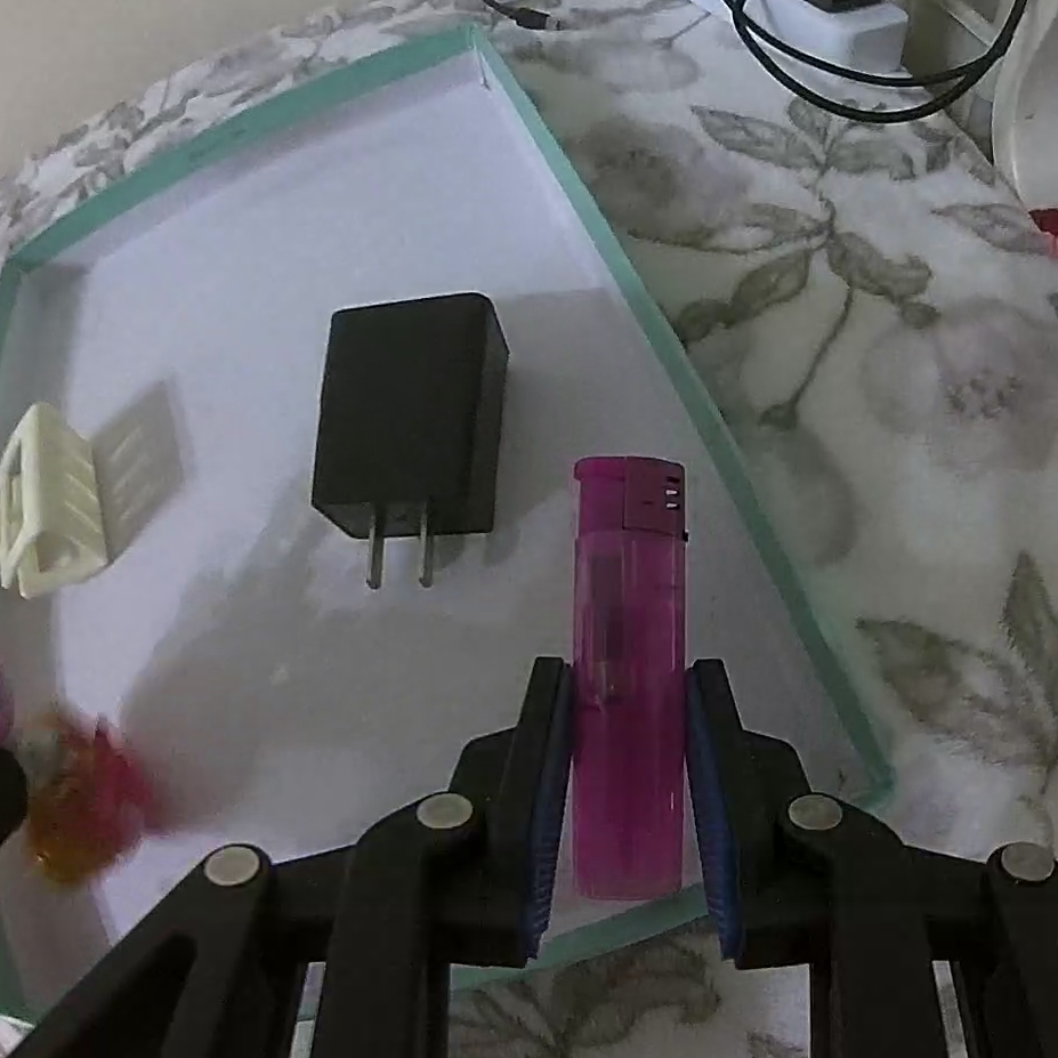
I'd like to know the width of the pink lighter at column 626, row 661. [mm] approximately 18 mm
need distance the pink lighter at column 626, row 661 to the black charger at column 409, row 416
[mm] approximately 72 mm
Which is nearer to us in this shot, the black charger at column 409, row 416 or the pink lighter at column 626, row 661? the pink lighter
